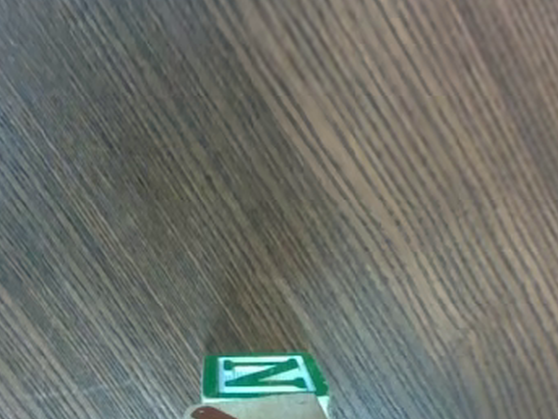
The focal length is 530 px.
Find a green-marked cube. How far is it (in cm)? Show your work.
Pixel: (242, 375)
Edge pixels: (204, 373), (326, 383)
Size in the image = √((326 - 204)² + (383 - 373)²) = 122 px
Physical size ≈ 3.1 cm
Depth = focal length × physical size / size in the image = 530 × 3.1 / 122 = 13.5 cm
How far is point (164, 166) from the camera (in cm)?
13.3
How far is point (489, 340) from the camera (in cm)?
14.9
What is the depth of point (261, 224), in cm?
13.8
